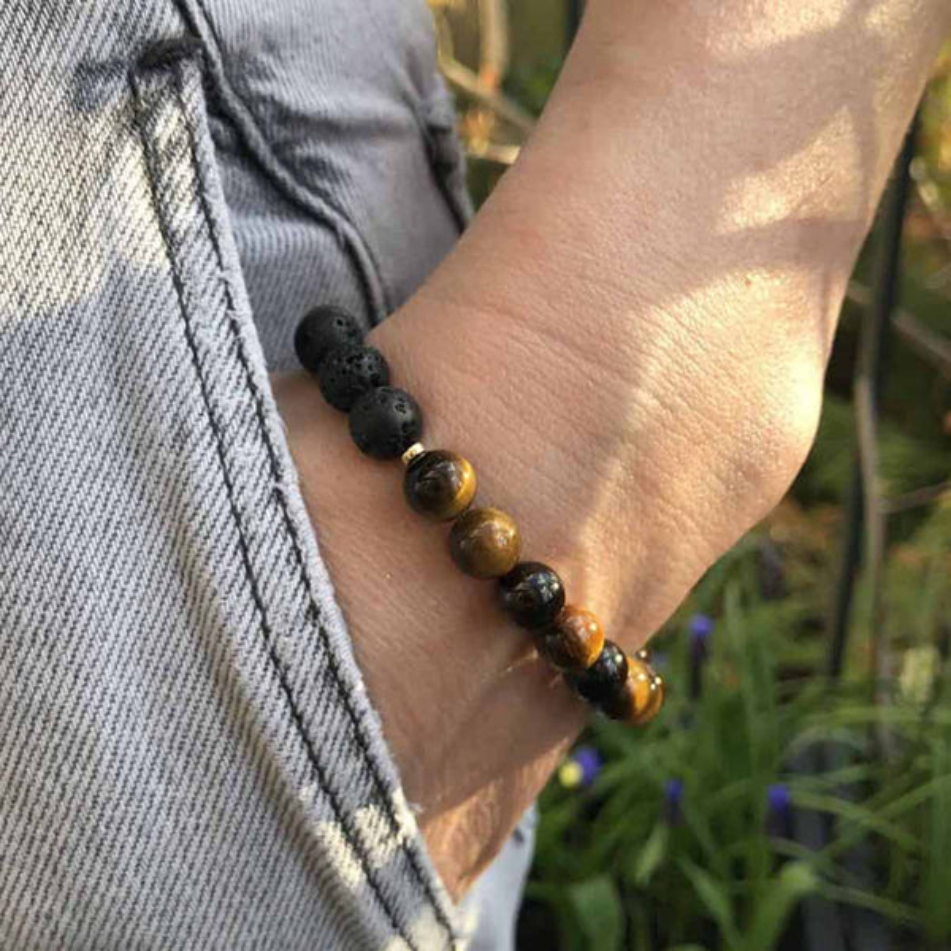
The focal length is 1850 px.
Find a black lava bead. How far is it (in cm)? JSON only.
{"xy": [385, 422], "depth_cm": 20.7}
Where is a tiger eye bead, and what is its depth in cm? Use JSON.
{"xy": [485, 542], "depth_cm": 20.6}
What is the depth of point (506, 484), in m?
0.211
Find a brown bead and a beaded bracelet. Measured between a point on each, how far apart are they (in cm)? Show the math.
Brown bead: at (439, 484), depth: about 20.5 cm
Beaded bracelet: at (471, 527), depth: about 20.6 cm
Gap across the image: about 0.6 cm
Depth gap = 20.6 - 20.5 = 0.1 cm
Distance = sqrt(gap across the image^2 + depth gap^2) = sqrt(0.6^2 + 0.1^2) = 0.6 cm
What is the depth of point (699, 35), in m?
0.210
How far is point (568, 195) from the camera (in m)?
0.211
